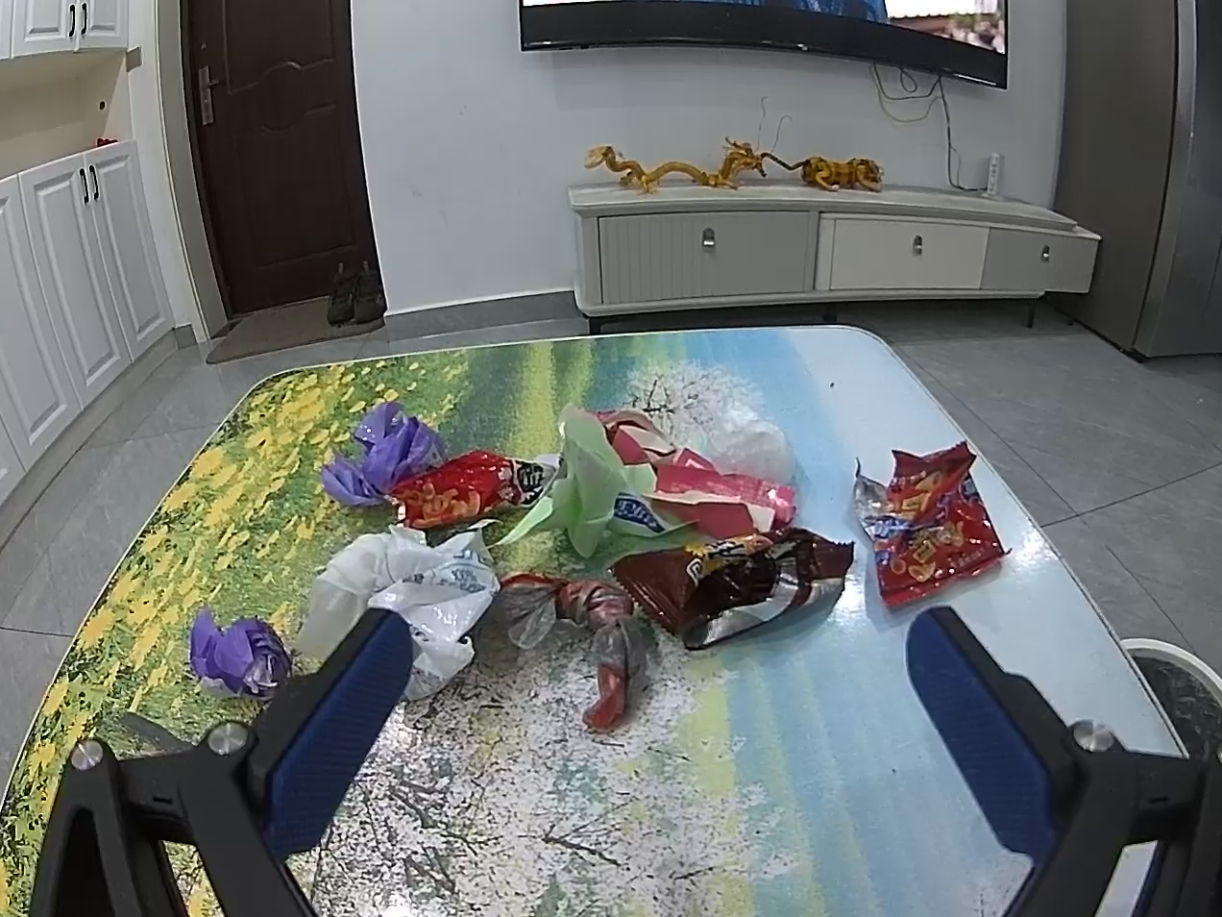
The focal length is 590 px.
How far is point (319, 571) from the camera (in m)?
0.28
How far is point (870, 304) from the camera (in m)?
1.84
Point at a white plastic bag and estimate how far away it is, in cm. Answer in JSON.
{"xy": [441, 590], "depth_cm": 21.5}
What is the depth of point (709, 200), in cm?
138.0
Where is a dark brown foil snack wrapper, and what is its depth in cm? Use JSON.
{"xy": [714, 590], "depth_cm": 24.0}
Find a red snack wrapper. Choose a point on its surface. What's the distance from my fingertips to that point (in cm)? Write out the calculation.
Where the fingertips would meet: at (659, 592), depth ≈ 13.1 cm
Red snack wrapper: at (478, 482), depth ≈ 29.7 cm
Forward = object depth - fingertip depth = 29.7 - 13.1 = 16.6 cm
Right of the fingertips ≈ -9.4 cm
Down from the fingertips ≈ -1.2 cm
Distance = √(forward² + right² + down²) = √(16.6² + (-9.4)² + (-1.2)²) = 19.1 cm
